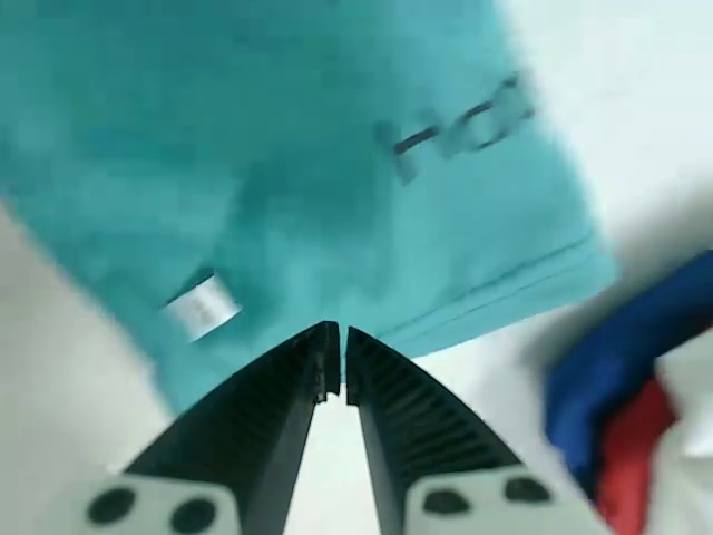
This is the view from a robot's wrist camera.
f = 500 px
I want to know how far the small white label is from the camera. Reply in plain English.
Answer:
About 17.6 cm.
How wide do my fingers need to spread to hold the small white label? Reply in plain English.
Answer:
About 1.9 cm.
